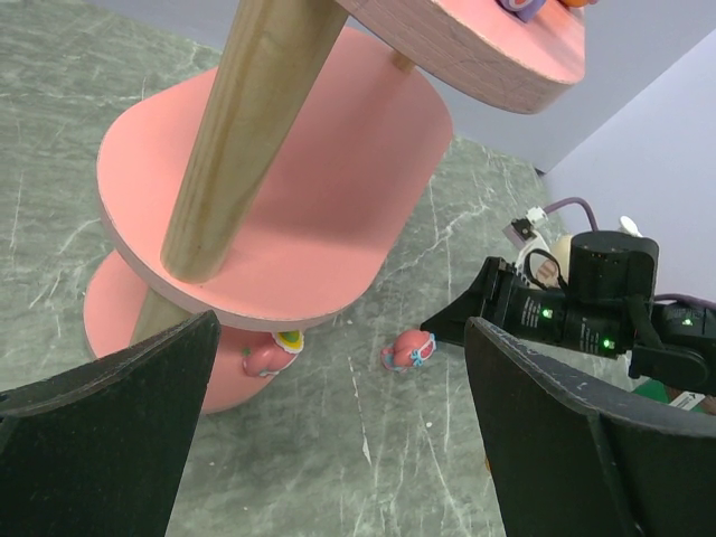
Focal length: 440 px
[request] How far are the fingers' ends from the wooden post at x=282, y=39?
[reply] 8.9 cm.
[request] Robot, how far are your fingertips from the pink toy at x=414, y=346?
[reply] 32.4 cm.
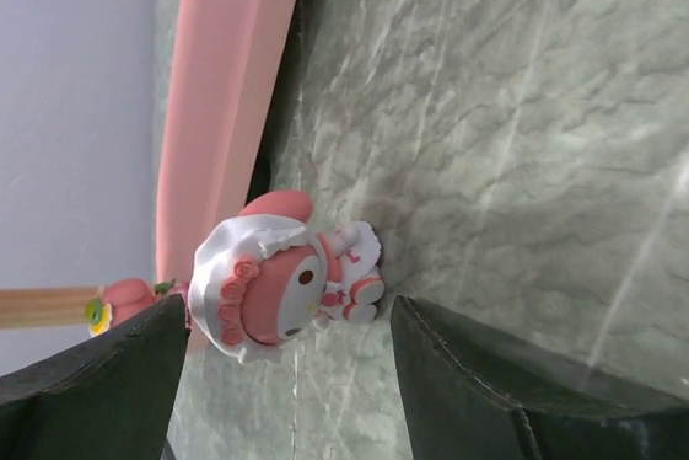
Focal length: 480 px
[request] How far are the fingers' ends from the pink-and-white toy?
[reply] 1.5 cm.
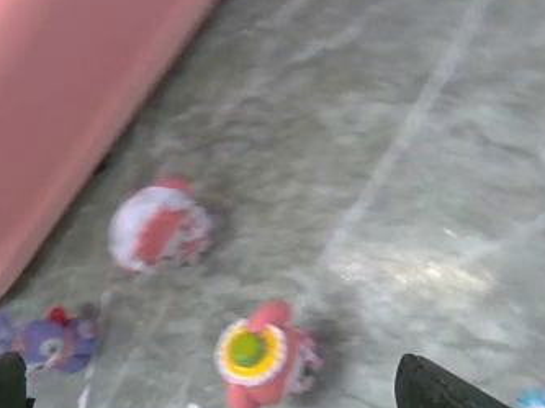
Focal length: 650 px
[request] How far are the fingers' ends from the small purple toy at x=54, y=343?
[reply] 26.1 cm.
